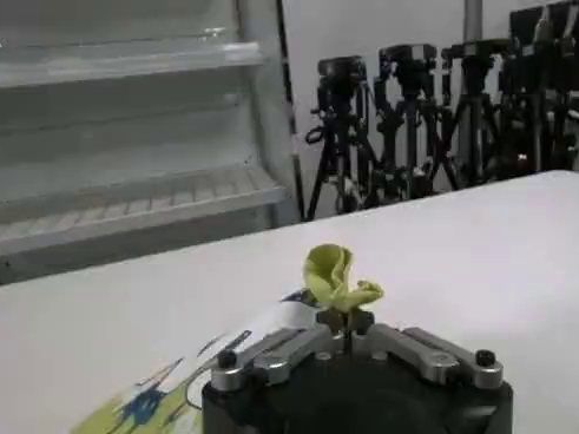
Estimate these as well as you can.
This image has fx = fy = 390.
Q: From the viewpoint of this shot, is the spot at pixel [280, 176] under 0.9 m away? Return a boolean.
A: false
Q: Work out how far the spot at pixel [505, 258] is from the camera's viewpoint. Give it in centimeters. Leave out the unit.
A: 44.6
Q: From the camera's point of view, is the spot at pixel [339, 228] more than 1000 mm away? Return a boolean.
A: false
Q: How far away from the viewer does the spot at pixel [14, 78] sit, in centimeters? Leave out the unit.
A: 86.3
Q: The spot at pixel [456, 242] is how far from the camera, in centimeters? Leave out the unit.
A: 50.3
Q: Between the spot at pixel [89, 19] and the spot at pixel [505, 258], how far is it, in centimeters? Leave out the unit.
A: 130.2
